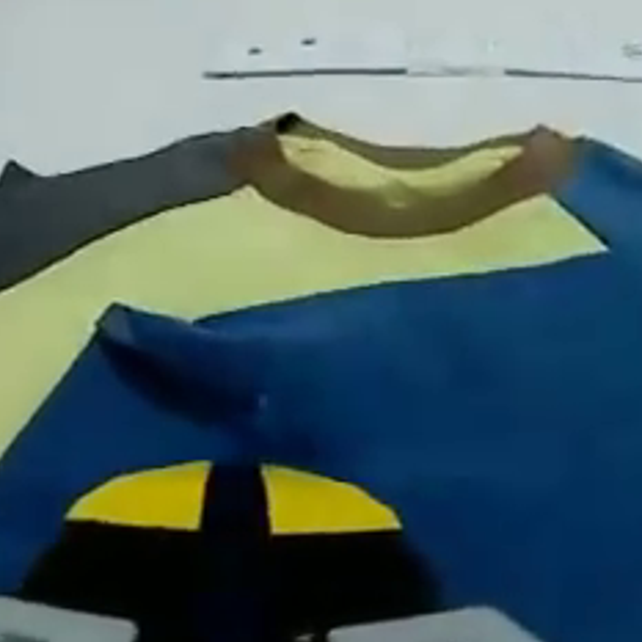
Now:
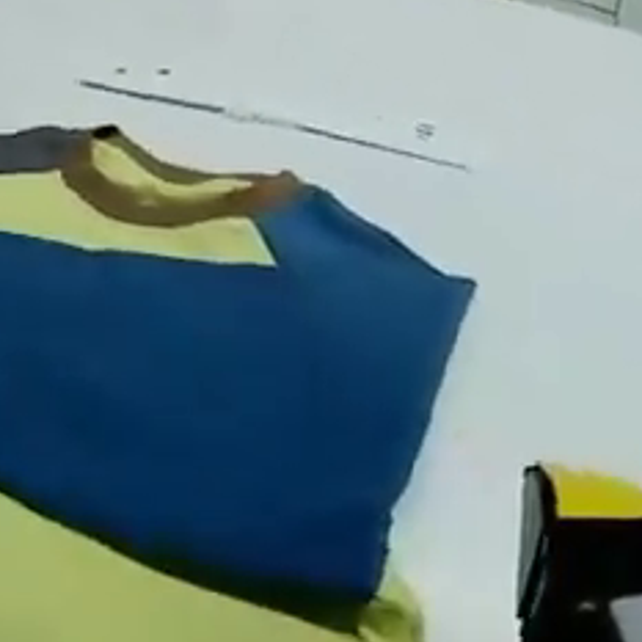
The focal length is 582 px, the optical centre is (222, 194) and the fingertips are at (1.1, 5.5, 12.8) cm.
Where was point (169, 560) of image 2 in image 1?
out of view
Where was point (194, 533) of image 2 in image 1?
out of view
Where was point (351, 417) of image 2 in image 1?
out of view
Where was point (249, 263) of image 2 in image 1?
[576, 254]
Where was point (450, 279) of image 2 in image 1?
out of view
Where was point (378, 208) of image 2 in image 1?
out of view
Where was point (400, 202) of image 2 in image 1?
out of view
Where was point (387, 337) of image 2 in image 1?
out of view
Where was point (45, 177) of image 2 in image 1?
[237, 199]
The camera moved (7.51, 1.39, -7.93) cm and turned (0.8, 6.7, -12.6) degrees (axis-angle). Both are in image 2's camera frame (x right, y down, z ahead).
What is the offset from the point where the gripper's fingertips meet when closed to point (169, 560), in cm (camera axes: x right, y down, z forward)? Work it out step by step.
Match in image 1: out of view, so can't triangulate
Estimated depth ≈ 13.6 cm
Right of the camera ≈ -1.4 cm
Down from the camera ≈ 10.0 cm
Offset = (right, down, depth) - fingertips = (-1.4, 10.0, 13.6) - (1.1, 5.5, 12.8) = (-2.5, 4.5, 0.8) cm
Between the fingers? no
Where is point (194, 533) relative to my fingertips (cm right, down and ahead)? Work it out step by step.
Match in image 1: out of view, so can't triangulate
Estimated depth ≈ 14.3 cm
Right of the camera ≈ -0.8 cm
Down from the camera ≈ 9.5 cm
Offset = (right, down, depth) - fingertips = (-0.8, 9.5, 14.3) - (1.1, 5.5, 12.8) = (-1.9, 4.0, 1.5) cm
Between the fingers? no
